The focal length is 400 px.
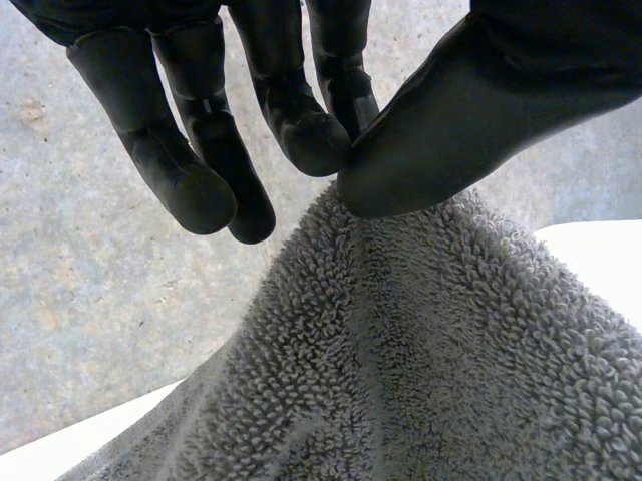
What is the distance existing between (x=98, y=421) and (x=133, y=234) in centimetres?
25.5

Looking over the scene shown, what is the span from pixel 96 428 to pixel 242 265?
0.287 metres

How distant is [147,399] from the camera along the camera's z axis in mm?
549

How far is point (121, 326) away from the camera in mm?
552

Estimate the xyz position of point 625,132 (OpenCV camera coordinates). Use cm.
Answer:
(76.3, -28.0, 98.1)

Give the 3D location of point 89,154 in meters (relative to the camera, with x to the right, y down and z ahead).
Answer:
(-0.317, -0.122, 0.533)

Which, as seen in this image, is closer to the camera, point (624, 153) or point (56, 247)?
point (56, 247)

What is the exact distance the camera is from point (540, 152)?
0.866 m

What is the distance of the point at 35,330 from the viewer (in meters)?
0.513

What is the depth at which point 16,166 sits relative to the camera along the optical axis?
19.72 inches

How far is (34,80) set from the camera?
507mm

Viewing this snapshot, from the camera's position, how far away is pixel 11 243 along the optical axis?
0.501 m

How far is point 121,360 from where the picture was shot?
1.813 feet

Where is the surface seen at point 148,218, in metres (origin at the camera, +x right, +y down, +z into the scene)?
(-0.248, -0.036, 0.563)

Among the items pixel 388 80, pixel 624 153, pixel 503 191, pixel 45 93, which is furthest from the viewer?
pixel 624 153

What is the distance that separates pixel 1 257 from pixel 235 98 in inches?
15.08

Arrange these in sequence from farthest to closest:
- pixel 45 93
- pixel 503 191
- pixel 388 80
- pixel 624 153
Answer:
pixel 624 153, pixel 503 191, pixel 388 80, pixel 45 93

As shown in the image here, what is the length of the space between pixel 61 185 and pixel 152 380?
29.8 cm

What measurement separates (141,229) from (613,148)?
1078mm

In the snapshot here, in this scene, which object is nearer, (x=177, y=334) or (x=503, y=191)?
(x=177, y=334)

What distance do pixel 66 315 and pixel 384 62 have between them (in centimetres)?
65.1

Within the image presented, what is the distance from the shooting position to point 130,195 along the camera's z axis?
21.80 inches
